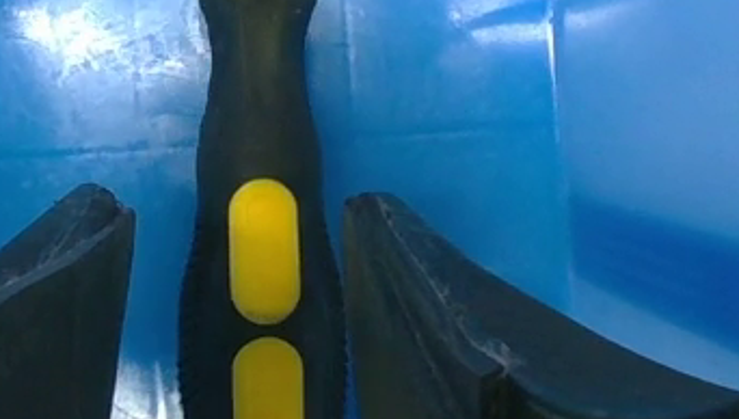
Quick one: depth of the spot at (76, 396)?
From the viewpoint of this photo, the spot at (76, 396) is 4.3 inches away.
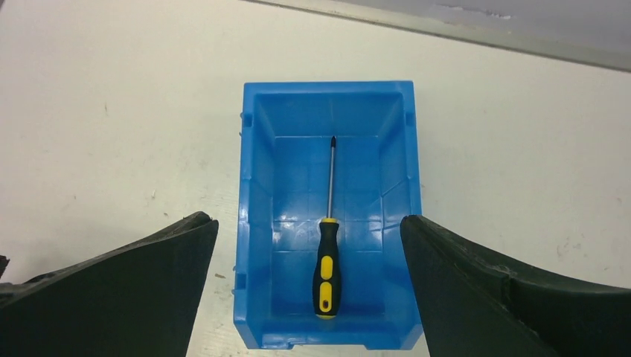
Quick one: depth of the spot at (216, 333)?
From the viewpoint of this photo, the spot at (216, 333) is 13.8 inches away.
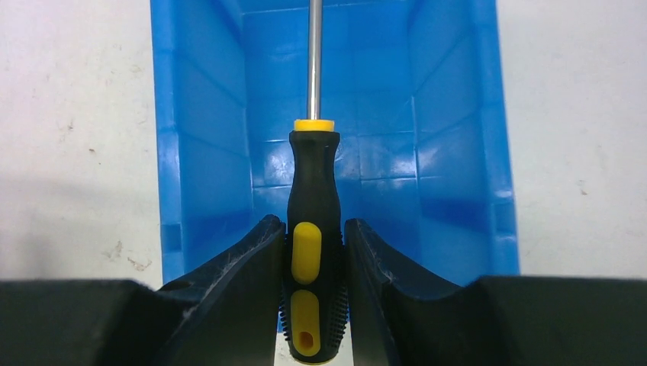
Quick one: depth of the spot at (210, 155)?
From the viewpoint of this photo, the spot at (210, 155) is 7.1 inches away.
